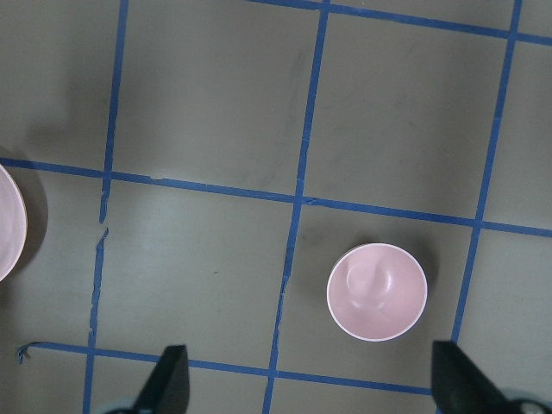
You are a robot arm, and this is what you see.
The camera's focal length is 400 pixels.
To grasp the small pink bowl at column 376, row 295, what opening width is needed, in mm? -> 117
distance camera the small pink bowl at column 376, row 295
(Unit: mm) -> 527
